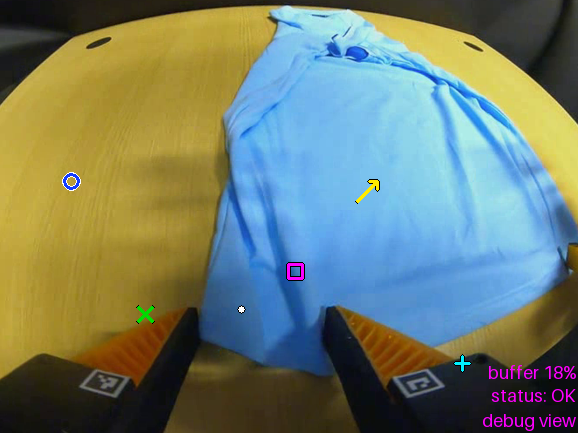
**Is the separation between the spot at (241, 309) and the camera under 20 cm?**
Yep.

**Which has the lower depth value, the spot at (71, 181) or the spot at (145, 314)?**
The spot at (145, 314).

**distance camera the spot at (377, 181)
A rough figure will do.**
18 cm.

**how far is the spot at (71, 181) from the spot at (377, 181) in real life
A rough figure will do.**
23 cm.

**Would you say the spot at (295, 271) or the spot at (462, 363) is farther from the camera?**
The spot at (295, 271).

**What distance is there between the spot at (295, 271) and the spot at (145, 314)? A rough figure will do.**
9 cm.

